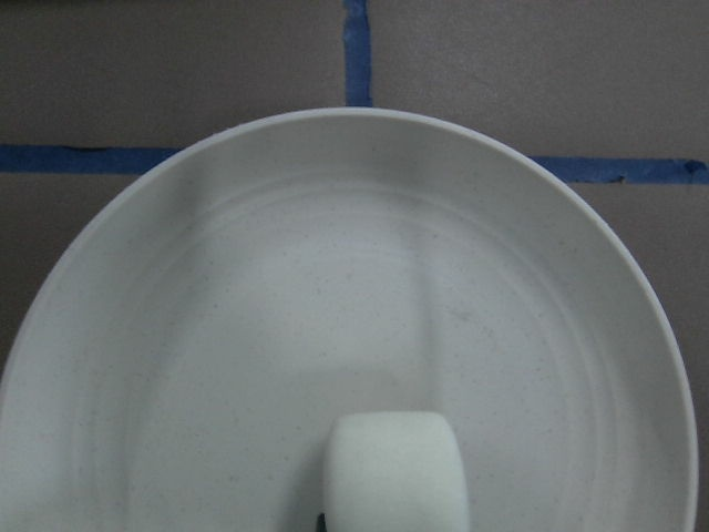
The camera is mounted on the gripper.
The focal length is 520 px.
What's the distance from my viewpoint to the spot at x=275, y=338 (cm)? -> 17.6 centimeters
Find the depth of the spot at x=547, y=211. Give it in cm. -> 16.9 centimeters
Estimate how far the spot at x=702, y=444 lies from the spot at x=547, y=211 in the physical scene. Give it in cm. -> 10.7 centimeters
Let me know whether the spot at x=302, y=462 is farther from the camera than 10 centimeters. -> Yep
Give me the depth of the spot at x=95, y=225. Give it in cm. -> 15.2 centimeters
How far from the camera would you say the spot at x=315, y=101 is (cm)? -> 19.2 centimeters
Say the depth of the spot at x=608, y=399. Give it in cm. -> 17.3 centimeters
